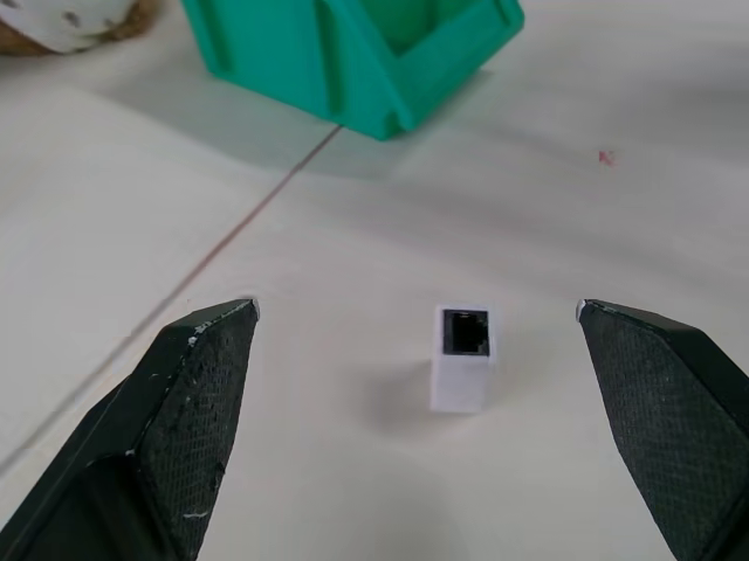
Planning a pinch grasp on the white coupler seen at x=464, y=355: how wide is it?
1.7 cm
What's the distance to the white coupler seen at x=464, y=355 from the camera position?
12.5 cm
